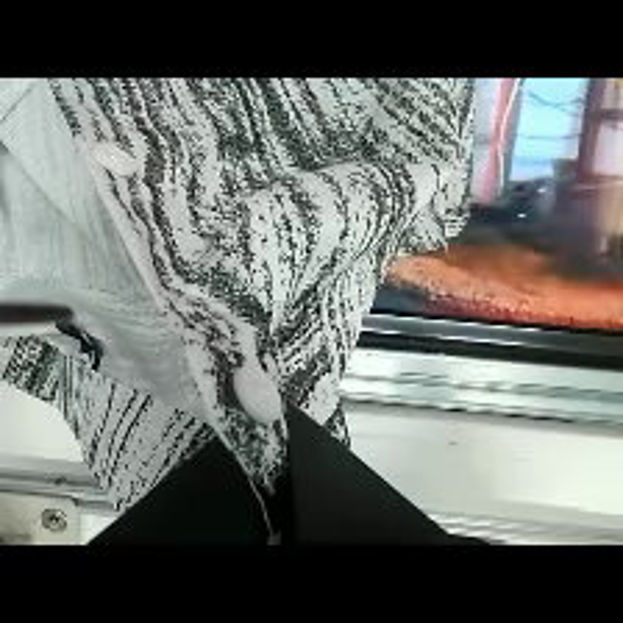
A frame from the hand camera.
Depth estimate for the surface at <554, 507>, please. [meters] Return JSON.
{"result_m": 0.461}
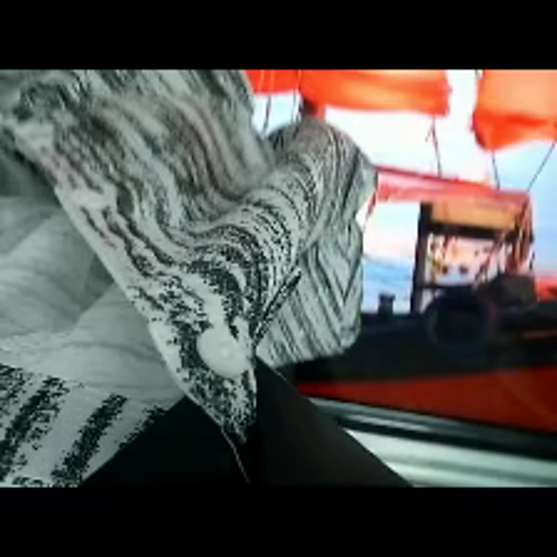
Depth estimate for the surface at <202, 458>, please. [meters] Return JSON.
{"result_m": 0.109}
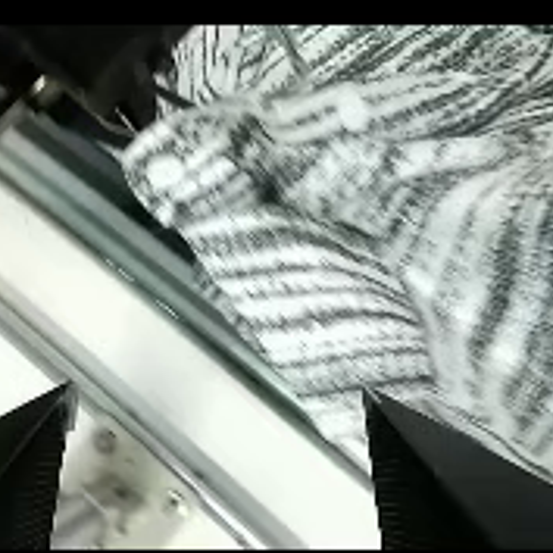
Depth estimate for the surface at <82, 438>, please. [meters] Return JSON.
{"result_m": 0.144}
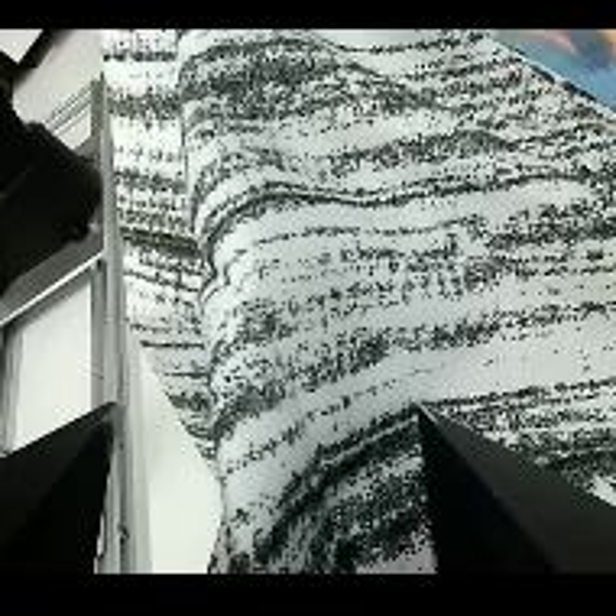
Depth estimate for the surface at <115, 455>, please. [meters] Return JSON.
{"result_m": 0.139}
